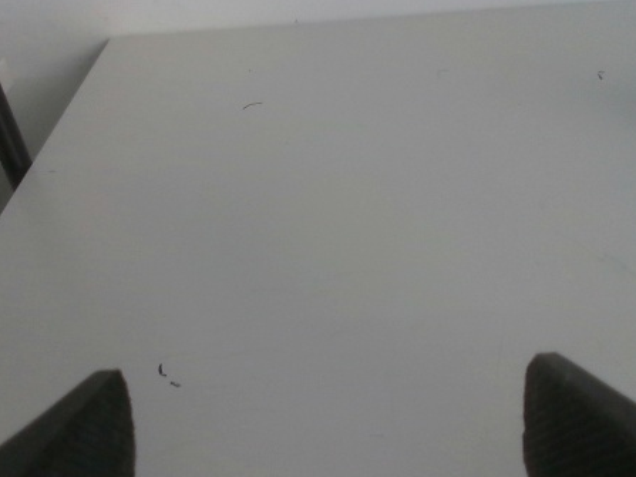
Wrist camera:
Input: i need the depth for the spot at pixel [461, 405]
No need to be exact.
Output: 26 centimeters
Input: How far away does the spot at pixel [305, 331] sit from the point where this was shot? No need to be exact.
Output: 30 centimeters
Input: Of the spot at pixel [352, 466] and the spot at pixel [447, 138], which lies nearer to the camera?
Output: the spot at pixel [352, 466]
